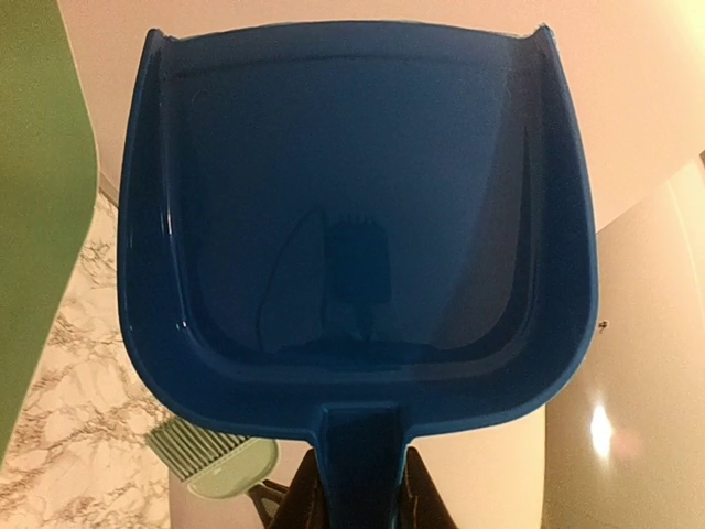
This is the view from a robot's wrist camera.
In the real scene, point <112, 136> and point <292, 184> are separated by 490 mm, point to point.
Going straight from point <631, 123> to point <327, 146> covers 529 mm.
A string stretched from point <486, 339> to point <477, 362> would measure 6 mm.
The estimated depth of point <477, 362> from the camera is 95 mm.
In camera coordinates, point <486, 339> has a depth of 96 mm.
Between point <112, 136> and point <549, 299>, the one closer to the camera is point <549, 299>.
